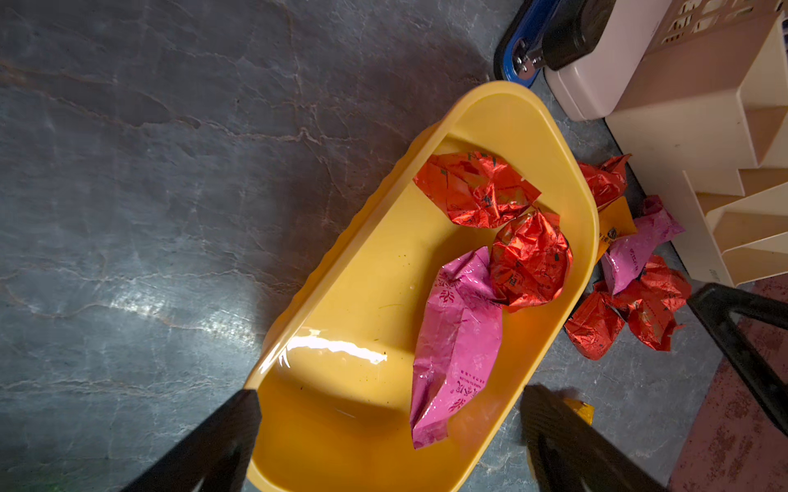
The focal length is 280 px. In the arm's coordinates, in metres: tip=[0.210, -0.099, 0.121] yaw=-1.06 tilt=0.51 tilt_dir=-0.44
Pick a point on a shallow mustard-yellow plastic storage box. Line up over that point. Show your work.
Shallow mustard-yellow plastic storage box: pixel (329, 378)
Spot straight below the gripper: (327, 294)
Error right in the image ≈ -0.001 m
Error up in the image ≈ -0.061 m
Image right, in the arm's axes = (cos(yaw), sin(yaw)) = (cos(-1.06), sin(-1.06)) = (0.489, -0.872)
Image up, in the arm's axes = (-sin(yaw), cos(yaw)) = (0.872, 0.489)
Move = error right * image right + error up * image up = -0.001 * (0.489, -0.872) + (-0.061) * (0.872, 0.489) = (-0.054, -0.029) m
Target = tip + move = (0.210, -0.099) + (-0.054, -0.029) = (0.156, -0.128) m
Distance to move = sqrt((-0.054)^2 + (-0.029)^2) = 0.061 m
Already lined up (within 0.02 m)? 0.061 >= 0.02, so no
